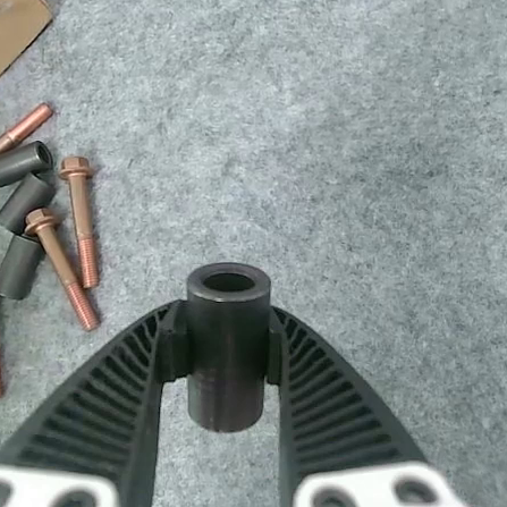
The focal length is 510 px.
I'd like to know the width of the black cylindrical metal sleeve @ x=229, y=294.
A. 0.03 m B. 0.02 m C. 0.06 m D. 0.11 m
B. 0.02 m
Compute the depth of the black cylindrical metal sleeve @ x=229, y=294 in camera coordinates.
A. 0.19 m B. 0.12 m C. 0.07 m
B. 0.12 m
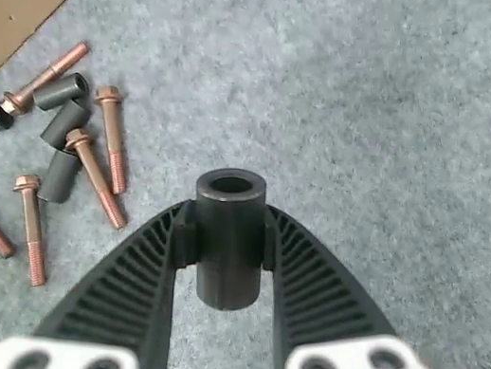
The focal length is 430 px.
Compute the depth of the black cylindrical metal sleeve @ x=231, y=194 in camera coordinates.
A. 0.12 m B. 0.03 m C. 0.08 m D. 0.05 m
A. 0.12 m
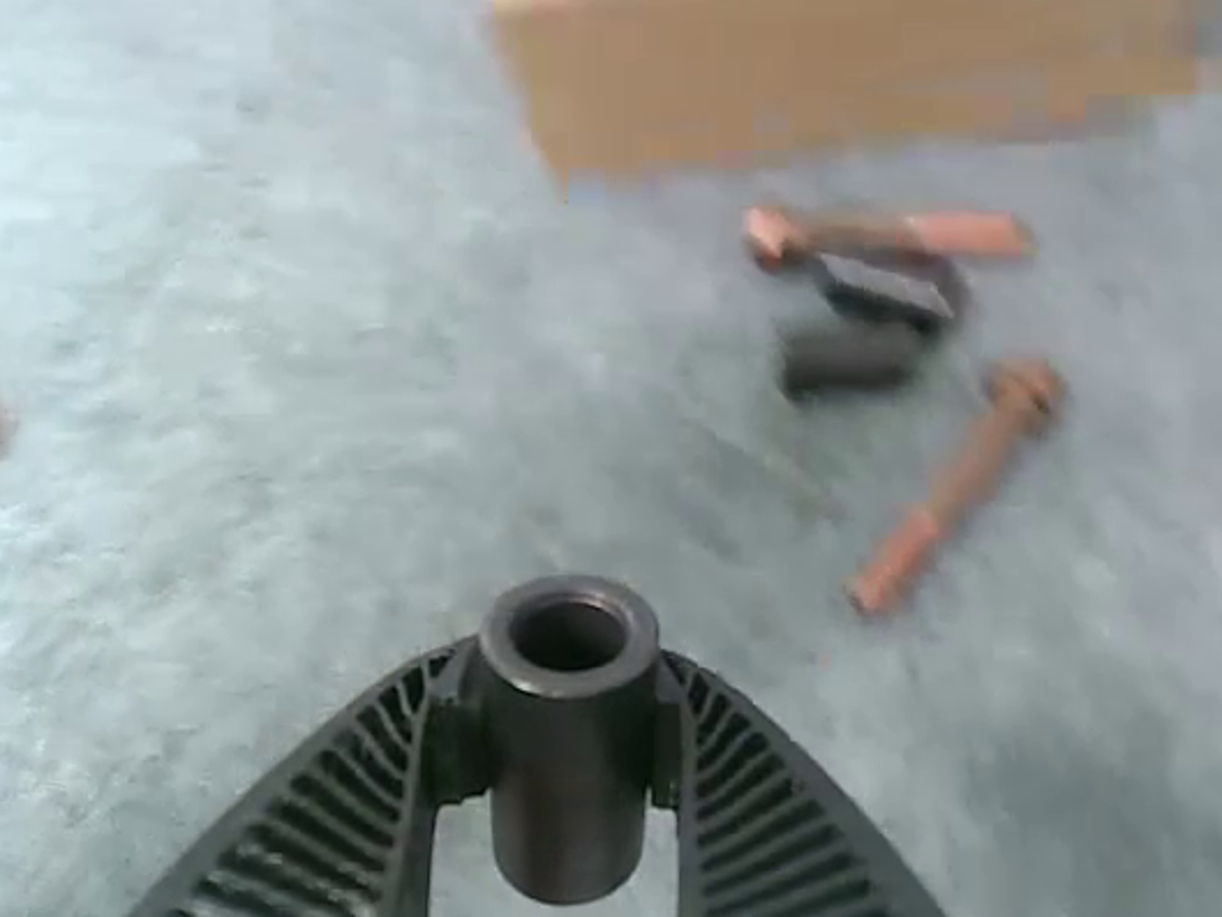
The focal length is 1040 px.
Compute the depth of the copper bolt @ x=1024, y=386 in camera coordinates.
A. 0.55 m B. 1.19 m C. 0.12 m D. 0.26 m
D. 0.26 m
